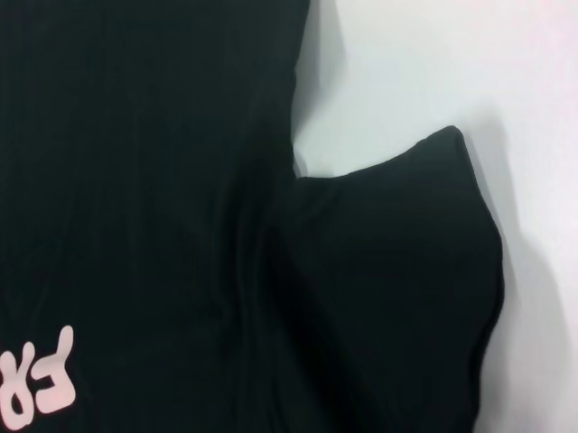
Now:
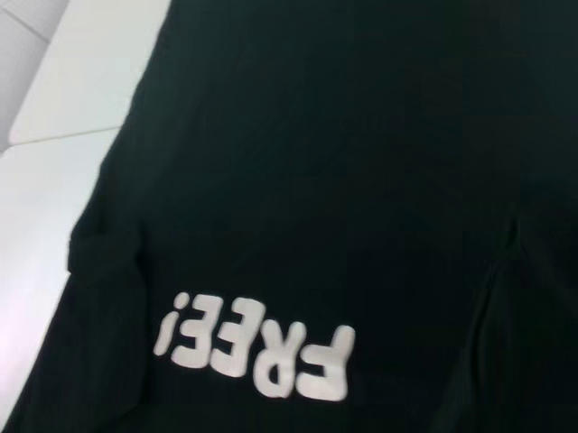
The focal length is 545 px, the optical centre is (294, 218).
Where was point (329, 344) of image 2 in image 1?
[55, 350]
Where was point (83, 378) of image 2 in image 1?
out of view
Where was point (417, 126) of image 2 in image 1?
[83, 106]
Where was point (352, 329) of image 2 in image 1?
[70, 327]
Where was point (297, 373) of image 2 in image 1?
[33, 393]
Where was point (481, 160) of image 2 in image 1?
[136, 116]
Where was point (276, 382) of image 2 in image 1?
[21, 411]
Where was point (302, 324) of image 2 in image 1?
[30, 343]
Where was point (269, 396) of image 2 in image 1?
[17, 428]
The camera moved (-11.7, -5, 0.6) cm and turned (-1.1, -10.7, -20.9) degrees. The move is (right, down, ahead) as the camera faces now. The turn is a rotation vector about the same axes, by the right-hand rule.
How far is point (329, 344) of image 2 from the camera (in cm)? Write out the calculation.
Match in image 1: (55, 350)
Lens distortion: small
With the camera's turn undone = (55, 350) rotated by (1.1, 10.7, 20.9) degrees = (140, 261)
Disparity in x = 140 - 329 = -189 px
Pixels from centre = 140 - 294 = -154 px
Depth = (focal length * move right - pixels from centre * move ahead) / disparity = (545 * (-11.7) - (-154) * 0.6) / (-189) = (-6376.5 - (-92.4)) / (-189) = -6284.1 / (-189) = 33.2 cm
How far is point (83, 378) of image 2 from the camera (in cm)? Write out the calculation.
Match in image 1: out of view, so can't triangulate
Depth ~ 46.0 cm
